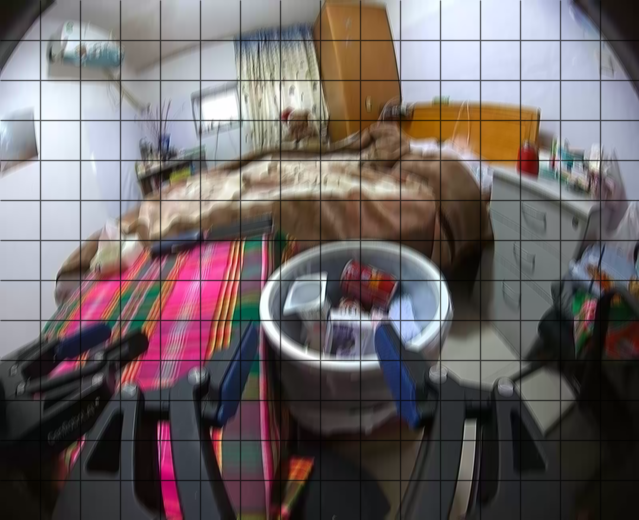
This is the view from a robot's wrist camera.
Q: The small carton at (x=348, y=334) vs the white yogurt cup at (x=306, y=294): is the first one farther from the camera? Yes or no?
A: no
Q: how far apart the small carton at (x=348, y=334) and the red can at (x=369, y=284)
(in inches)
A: approximately 4.3 inches
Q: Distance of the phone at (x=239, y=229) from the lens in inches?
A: approximately 20.4 inches
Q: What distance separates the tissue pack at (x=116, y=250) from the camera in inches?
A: approximately 17.9 inches
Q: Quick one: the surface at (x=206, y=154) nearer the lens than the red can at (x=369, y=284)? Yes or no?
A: no
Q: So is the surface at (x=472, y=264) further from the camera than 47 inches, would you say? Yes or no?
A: no
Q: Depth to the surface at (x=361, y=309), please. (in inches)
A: approximately 14.4 inches
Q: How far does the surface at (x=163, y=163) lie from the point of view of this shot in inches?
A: approximately 84.4 inches
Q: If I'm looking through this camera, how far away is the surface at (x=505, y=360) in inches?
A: approximately 24.4 inches
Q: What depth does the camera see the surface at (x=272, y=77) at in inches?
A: approximately 81.9 inches
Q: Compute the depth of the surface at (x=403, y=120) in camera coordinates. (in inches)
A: approximately 63.3 inches
